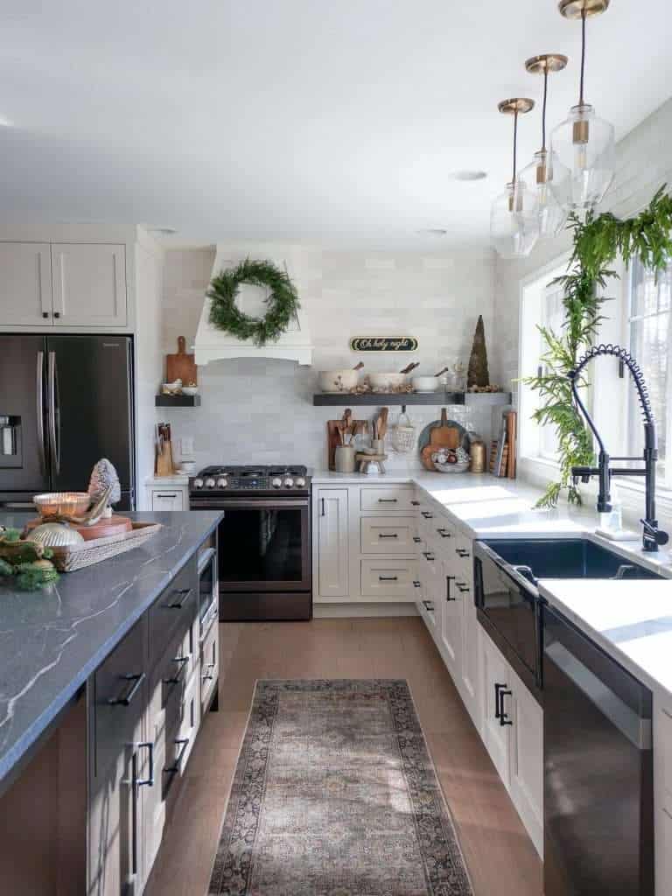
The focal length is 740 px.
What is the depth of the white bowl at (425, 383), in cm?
523.8
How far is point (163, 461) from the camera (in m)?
5.246
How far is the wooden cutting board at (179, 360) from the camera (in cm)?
536.7
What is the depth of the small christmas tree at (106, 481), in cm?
256.8
